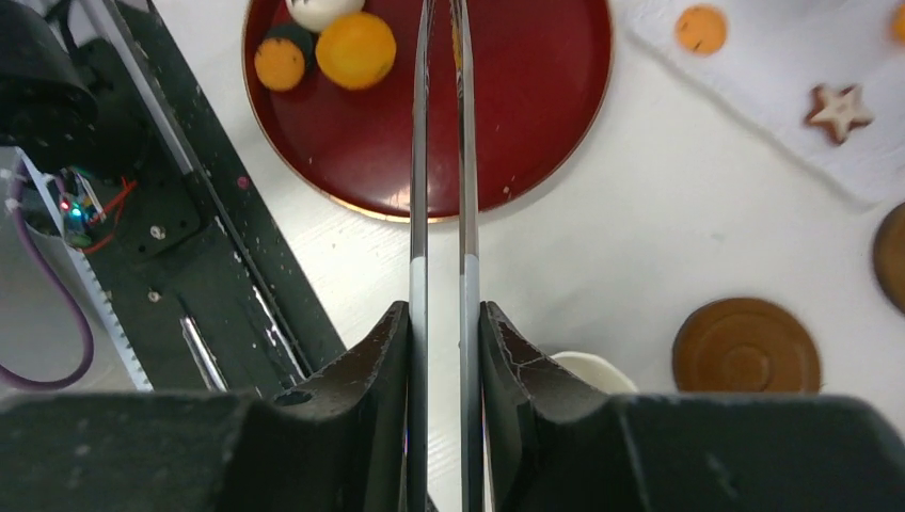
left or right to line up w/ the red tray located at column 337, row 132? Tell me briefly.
Left!
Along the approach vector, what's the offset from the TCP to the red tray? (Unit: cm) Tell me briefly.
Roughly 24.7cm ahead of the tips.
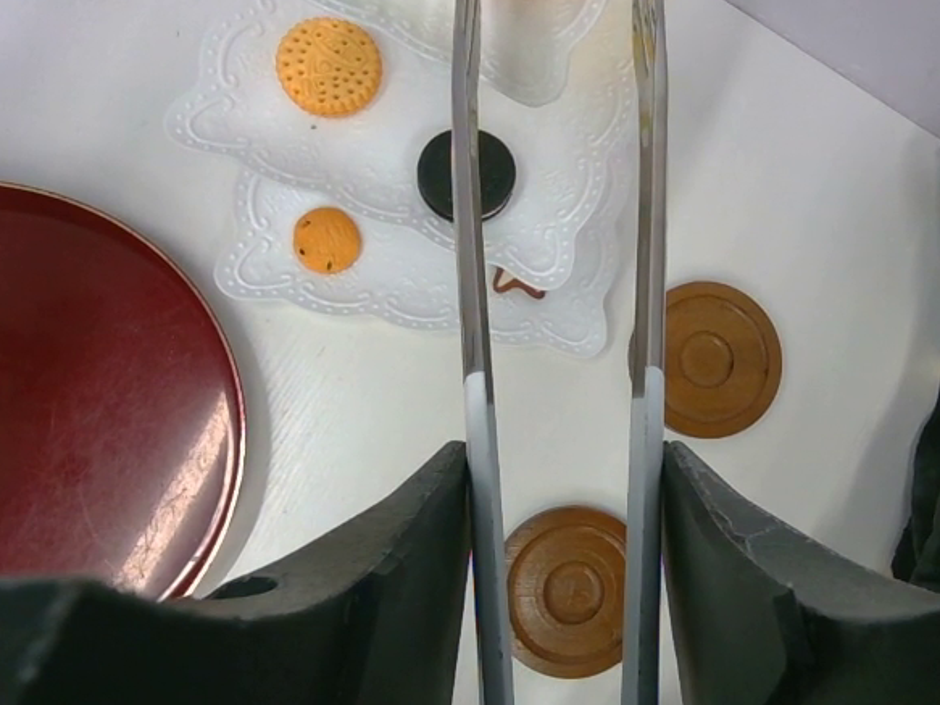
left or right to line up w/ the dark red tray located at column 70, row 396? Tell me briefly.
Left!
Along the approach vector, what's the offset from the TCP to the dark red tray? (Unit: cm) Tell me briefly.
Roughly 17.1cm ahead of the tips.
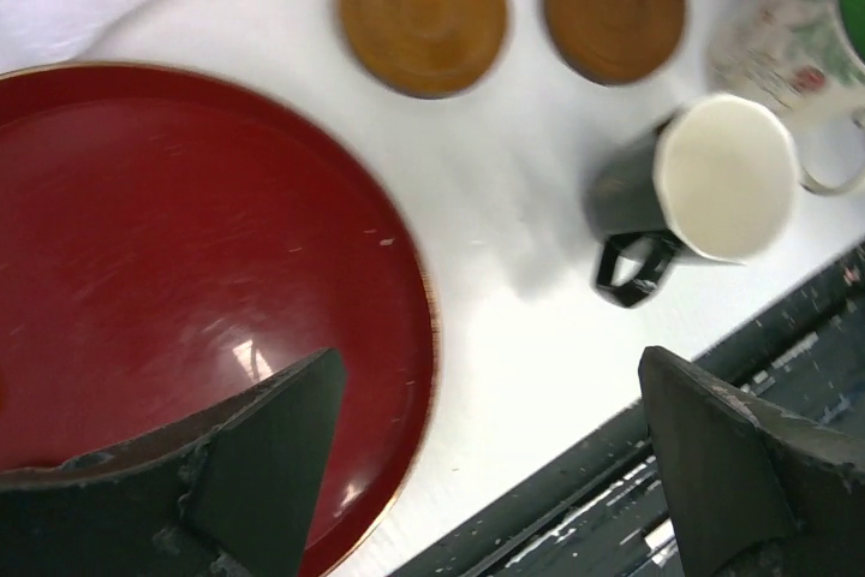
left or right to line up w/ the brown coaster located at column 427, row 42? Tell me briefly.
Left!
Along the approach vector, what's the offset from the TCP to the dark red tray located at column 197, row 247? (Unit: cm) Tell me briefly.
Roughly 12.3cm ahead of the tips.
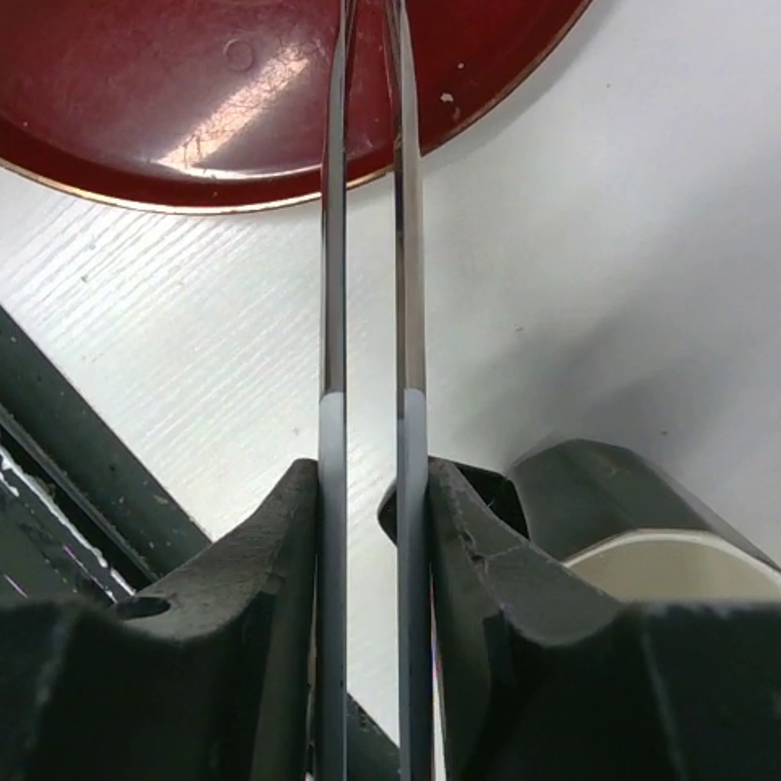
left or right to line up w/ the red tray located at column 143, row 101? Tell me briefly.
Left!
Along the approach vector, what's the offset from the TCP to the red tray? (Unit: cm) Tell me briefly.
Roughly 15.6cm ahead of the tips.
